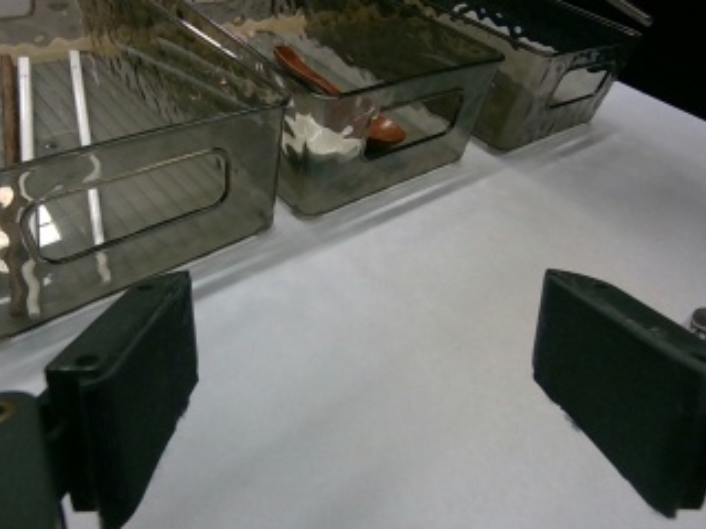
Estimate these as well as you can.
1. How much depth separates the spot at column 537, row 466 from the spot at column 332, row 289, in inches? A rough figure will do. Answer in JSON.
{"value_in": 2}
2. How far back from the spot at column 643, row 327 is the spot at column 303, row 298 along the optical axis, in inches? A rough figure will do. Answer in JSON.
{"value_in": 6}
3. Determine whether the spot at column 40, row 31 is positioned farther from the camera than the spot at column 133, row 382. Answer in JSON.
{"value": true}
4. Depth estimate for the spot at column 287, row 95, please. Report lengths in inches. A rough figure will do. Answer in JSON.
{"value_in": 9}
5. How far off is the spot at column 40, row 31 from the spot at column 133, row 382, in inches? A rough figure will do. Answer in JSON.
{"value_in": 15}
